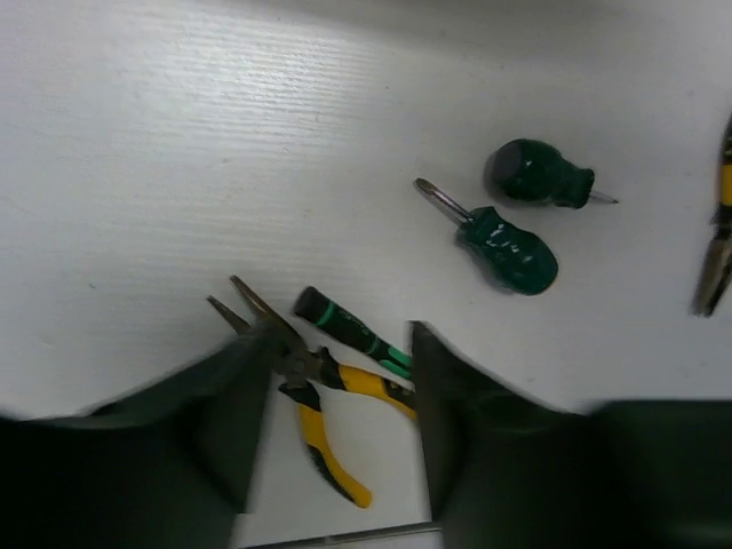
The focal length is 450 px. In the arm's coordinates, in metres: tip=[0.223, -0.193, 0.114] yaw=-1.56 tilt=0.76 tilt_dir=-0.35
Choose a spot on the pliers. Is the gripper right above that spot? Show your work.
Pliers: pixel (303, 365)
Where the gripper would land: (288, 277)
Gap right in the image: about 0.005 m
Gap up in the image: about -0.047 m
Image right, in the arm's axes = (cos(yaw), sin(yaw)) = (cos(-1.56), sin(-1.56)) = (0.011, -1.000)
Image up, in the arm's axes = (-sin(yaw), cos(yaw)) = (1.000, 0.011)
Move = gap right * image right + gap up * image up = 0.005 * (0.011, -1.000) + (-0.047) * (1.000, 0.011) = (-0.047, -0.006) m
New position = tip + move = (0.223, -0.193) + (-0.047, -0.006) = (0.176, -0.199) m
Distance to move = sqrt((-0.047)^2 + (-0.006)^2) = 0.047 m
Lined up (within 0.02 m)? 0.047 >= 0.02, so no
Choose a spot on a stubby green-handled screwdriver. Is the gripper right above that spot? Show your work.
Stubby green-handled screwdriver: pixel (532, 172)
Where the gripper would land: (288, 277)
Gap right in the image: about 0.126 m
Gap up in the image: about 0.057 m
Image right, in the arm's axes = (cos(yaw), sin(yaw)) = (cos(-1.56), sin(-1.56)) = (0.011, -1.000)
Image up, in the arm's axes = (-sin(yaw), cos(yaw)) = (1.000, 0.011)
Move = gap right * image right + gap up * image up = 0.126 * (0.011, -1.000) + 0.057 * (1.000, 0.011) = (0.058, -0.125) m
New position = tip + move = (0.223, -0.193) + (0.058, -0.125) = (0.281, -0.318) m
Distance to move = sqrt(0.058^2 + (-0.125)^2) = 0.138 m
Lined up (within 0.02 m)? 0.138 >= 0.02, so no
